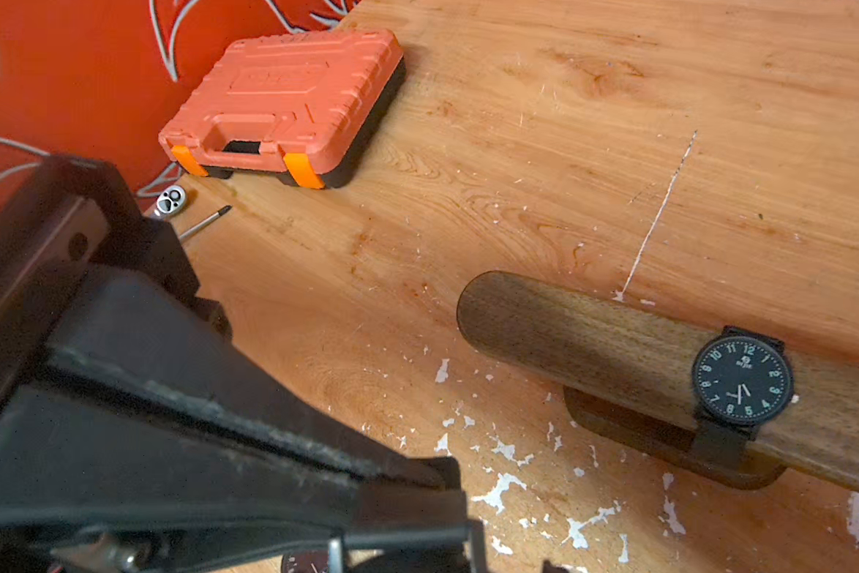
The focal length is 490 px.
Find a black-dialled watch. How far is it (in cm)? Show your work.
Position in the image: (745, 383)
Endpoints: (719, 465), (755, 334)
Span in pixels = √((755 - 719)² + (465 - 334)²) = 136 px
True span ≈ 5.8 cm
Distance = focal length · true span / span in pixels = 490 · 5.8 / 136 = 20.9 cm
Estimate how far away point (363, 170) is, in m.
0.479
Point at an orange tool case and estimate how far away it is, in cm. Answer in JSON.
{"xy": [286, 105], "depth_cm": 48.0}
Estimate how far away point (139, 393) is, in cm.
9.1
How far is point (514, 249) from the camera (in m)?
0.380
